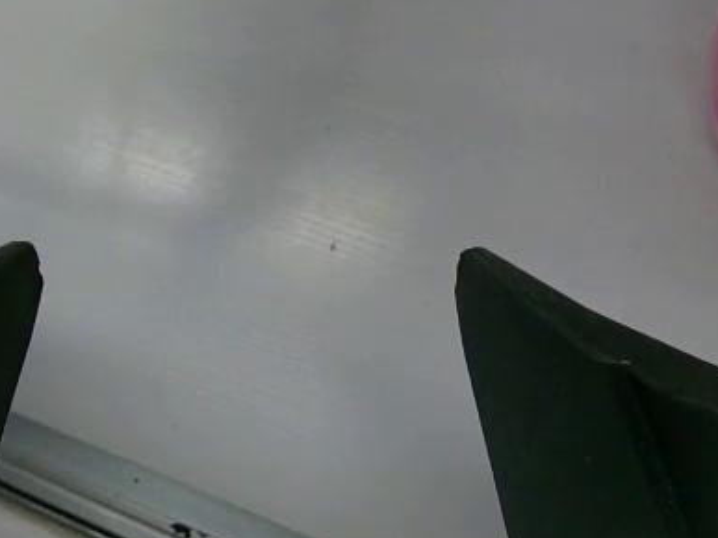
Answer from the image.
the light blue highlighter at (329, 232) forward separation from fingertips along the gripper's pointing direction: can't see any light blue highlighter
the metal rail at (184, 520) fingertip range: 26.9 centimetres
